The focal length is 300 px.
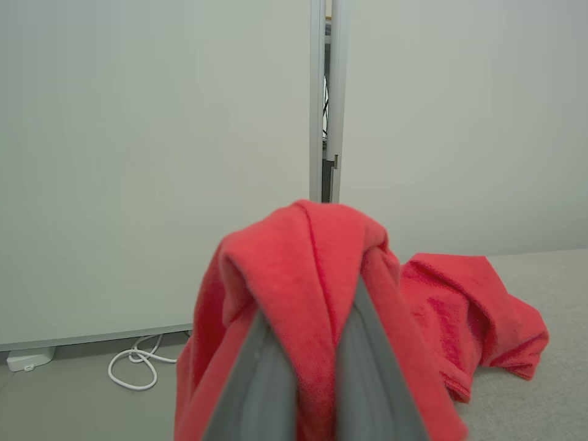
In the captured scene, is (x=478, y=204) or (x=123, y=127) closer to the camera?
(x=123, y=127)

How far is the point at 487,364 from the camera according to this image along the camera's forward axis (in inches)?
10.41

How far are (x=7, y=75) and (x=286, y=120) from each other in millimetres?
513

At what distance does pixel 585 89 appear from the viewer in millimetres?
700

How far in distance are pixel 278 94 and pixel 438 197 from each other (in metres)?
0.478

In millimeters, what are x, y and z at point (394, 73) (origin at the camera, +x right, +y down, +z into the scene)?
(217, -322, 635)

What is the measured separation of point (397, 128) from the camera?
26.85 inches

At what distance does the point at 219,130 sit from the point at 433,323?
21.78 inches

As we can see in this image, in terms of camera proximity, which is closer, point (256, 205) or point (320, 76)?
point (320, 76)

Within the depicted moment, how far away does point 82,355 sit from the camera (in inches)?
31.82

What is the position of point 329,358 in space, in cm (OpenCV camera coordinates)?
(0.8, 3.0, 6.5)

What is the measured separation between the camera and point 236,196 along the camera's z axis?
69.3cm

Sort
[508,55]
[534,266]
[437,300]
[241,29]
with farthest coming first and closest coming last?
[508,55] > [241,29] > [534,266] > [437,300]

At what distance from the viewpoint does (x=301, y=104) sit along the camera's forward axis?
64.1 cm

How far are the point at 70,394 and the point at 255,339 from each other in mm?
884

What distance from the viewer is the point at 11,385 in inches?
28.27

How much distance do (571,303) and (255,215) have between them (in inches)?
23.20

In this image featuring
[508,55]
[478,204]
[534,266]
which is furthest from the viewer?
[478,204]

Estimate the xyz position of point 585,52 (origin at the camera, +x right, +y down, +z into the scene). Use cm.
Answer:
(73.5, -42.7, 66.3)

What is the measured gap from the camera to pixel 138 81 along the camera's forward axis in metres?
0.585

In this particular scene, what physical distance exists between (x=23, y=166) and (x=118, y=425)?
55.2cm

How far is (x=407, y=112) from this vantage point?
67.1 centimetres

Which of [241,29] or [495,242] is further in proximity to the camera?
[495,242]
